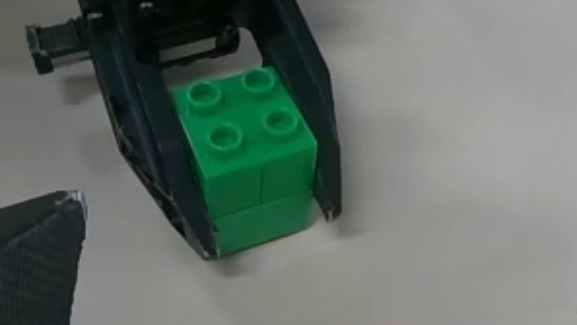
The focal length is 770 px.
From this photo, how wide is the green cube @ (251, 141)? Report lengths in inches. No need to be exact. about 1 in
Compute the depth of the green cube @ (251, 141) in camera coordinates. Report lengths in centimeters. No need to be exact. about 19 cm
